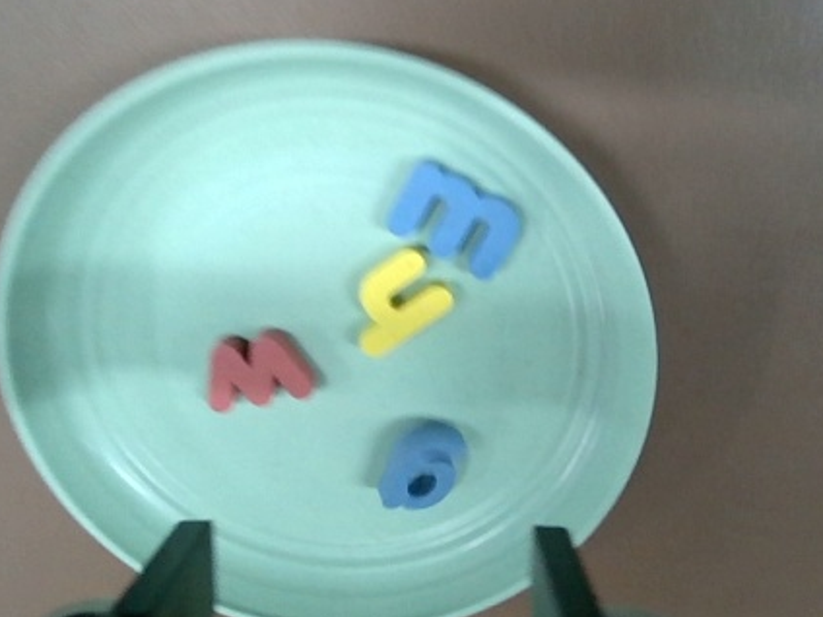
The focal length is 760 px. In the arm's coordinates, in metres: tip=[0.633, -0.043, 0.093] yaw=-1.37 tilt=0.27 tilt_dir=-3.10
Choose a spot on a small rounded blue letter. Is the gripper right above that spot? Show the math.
Small rounded blue letter: pixel (422, 462)
Going straight down, the gripper lands at: (399, 384)
Gap right in the picture ≈ 0.007 m
Gap up in the picture ≈ -0.026 m
Picture right, in the arm's axes = (cos(yaw), sin(yaw)) = (cos(-1.37), sin(-1.37)) = (0.199, -0.980)
Picture up, in the arm's axes = (-sin(yaw), cos(yaw)) = (0.980, 0.199)
Move = gap right · picture right + gap up · picture up = 0.007 · (0.199, -0.980) + (-0.026) · (0.980, 0.199) = (-0.024, -0.012) m
New position = tip + move = (0.633, -0.043) + (-0.024, -0.012) = (0.609, -0.055) m
Length of the move = √((-0.024)² + (-0.012)²) = 0.027 m
Lined up (within 0.02 m)? 0.027 ≥ 0.02, so no
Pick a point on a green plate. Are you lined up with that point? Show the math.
Green plate: pixel (86, 210)
Going straight down, the gripper lands at: (399, 384)
Gap right in the picture ≈ -0.092 m
Gap up in the picture ≈ 0.063 m
Picture right, in the arm's axes = (cos(yaw), sin(yaw)) = (cos(-1.37), sin(-1.37)) = (0.199, -0.980)
Picture up, in the arm's axes = (-sin(yaw), cos(yaw)) = (0.980, 0.199)
Move = gap right · picture right + gap up · picture up = -0.092 · (0.199, -0.980) + 0.063 · (0.980, 0.199) = (0.043, 0.103) m
New position = tip + move = (0.633, -0.043) + (0.043, 0.103) = (0.676, 0.060) m
Length of the move = √(0.043² + 0.103²) = 0.112 m
Lined up (within 0.02 m)? 0.112 ≥ 0.02, so no
